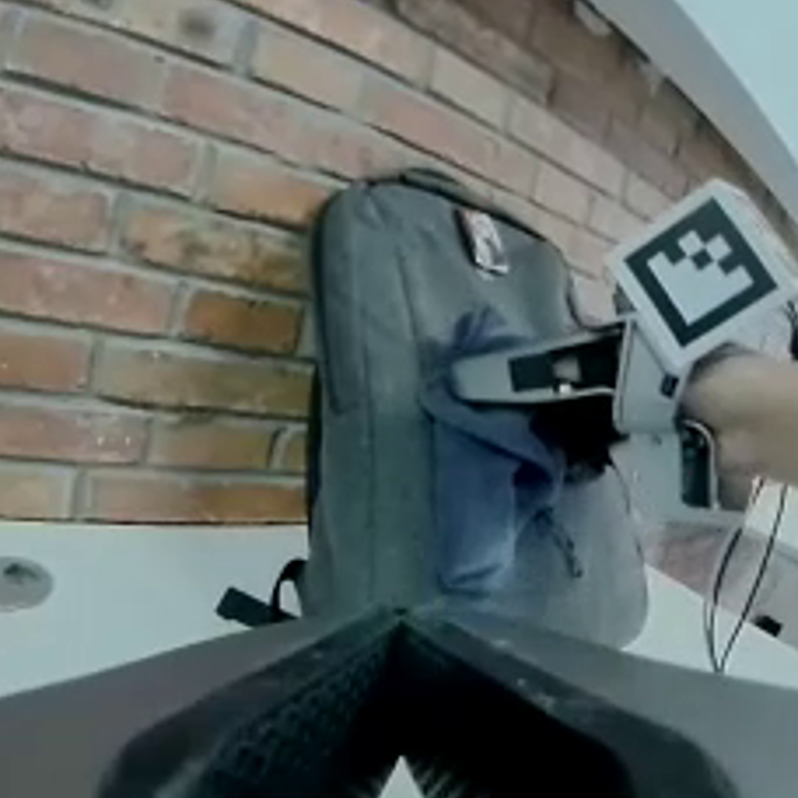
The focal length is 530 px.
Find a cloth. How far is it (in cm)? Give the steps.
Location: (498, 477)
Endpoints: (436, 456), (555, 446)
Size in the image = √((555 - 436)² + (456 - 446)²) = 119 px
Actual size ≈ 7.1 cm
Distance = focal length × actual size / size in the image = 530 × 7.1 / 119 = 31.6 cm
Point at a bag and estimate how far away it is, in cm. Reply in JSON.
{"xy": [397, 281], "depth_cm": 37.1}
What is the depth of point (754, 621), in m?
1.769
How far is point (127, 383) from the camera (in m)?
0.417
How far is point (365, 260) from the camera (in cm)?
36.9
